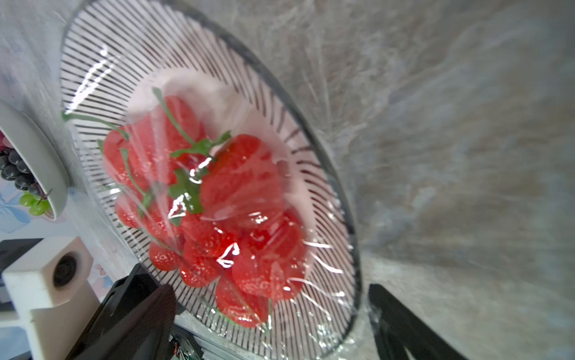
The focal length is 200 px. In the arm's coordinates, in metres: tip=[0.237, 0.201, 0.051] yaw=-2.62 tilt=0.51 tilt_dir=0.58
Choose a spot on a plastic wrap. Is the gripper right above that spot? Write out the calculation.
Plastic wrap: pixel (190, 108)
Going straight down, the gripper lands at: (309, 236)
Offset right in the picture ≈ -0.069 m
Offset up in the picture ≈ 0.069 m
Picture right, in the arm's axes = (cos(yaw), sin(yaw)) = (cos(-2.62), sin(-2.62)) = (-0.867, -0.498)
Picture up, in the arm's axes = (-sin(yaw), cos(yaw)) = (0.498, -0.867)
Move = offset right × picture right + offset up × picture up = -0.069 × (-0.867, -0.498) + 0.069 × (0.498, -0.867) = (0.094, -0.025) m
New position = tip + move = (0.237, 0.201) + (0.094, -0.025) = (0.331, 0.176) m
Distance to move = √(0.094² + (-0.025)²) = 0.097 m
Lined up (within 0.02 m)? 0.097 ≥ 0.02, so no
